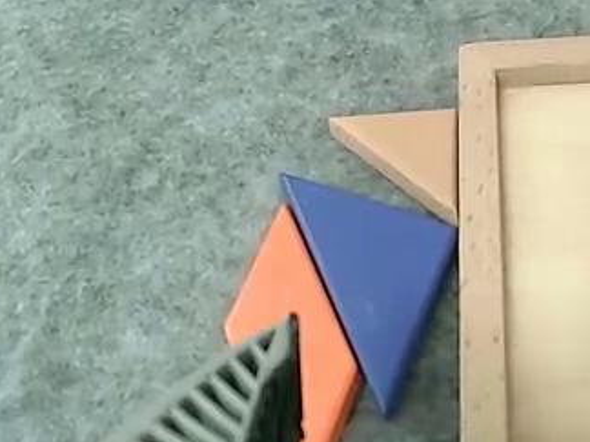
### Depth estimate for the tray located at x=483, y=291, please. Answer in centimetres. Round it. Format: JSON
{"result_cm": 18}

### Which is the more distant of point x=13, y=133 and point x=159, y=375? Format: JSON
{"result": "point x=13, y=133"}

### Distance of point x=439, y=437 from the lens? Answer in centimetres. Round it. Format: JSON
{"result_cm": 18}

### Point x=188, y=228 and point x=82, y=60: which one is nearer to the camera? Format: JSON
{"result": "point x=188, y=228"}

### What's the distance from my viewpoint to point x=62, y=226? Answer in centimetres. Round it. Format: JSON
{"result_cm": 23}

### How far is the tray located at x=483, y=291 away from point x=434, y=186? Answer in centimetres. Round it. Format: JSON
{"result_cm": 3}

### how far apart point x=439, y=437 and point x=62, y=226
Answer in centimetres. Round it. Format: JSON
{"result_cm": 11}

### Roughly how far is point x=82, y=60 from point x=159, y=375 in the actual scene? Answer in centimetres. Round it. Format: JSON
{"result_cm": 11}

